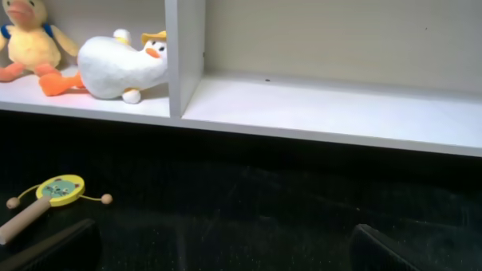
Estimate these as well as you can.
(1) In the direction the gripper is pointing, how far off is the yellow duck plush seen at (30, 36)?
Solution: Approximately 0.329m.
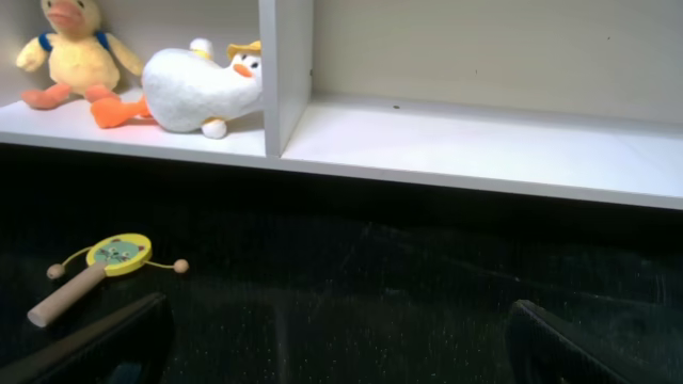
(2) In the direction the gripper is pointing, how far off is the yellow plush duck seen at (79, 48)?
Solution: Approximately 0.328m.
